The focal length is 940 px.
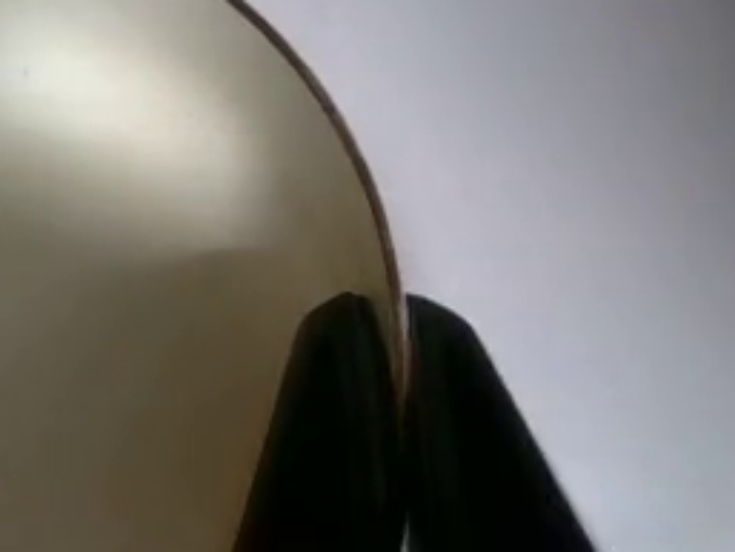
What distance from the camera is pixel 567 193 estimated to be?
0.17 meters

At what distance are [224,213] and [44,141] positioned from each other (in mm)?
34

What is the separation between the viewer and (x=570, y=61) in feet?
0.57

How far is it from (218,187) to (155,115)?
1.5 centimetres

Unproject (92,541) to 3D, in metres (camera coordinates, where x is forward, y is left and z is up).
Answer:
(0.147, 0.045, -0.043)

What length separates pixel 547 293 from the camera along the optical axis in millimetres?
172

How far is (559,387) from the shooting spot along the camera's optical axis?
6.74 inches

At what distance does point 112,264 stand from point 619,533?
0.10 metres

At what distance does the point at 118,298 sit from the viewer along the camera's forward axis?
0.15 meters

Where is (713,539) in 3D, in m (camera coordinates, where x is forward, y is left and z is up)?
(0.174, -0.064, -0.049)

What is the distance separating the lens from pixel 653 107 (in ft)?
0.58

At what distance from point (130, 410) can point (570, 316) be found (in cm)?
8.0

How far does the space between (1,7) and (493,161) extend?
87mm

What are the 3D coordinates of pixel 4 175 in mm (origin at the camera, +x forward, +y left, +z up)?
(156, 62, 17)

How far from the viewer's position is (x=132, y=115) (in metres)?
0.15

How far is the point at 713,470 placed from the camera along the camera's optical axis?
0.572 ft

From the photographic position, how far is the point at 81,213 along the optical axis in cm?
15.6

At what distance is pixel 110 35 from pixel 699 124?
106 millimetres
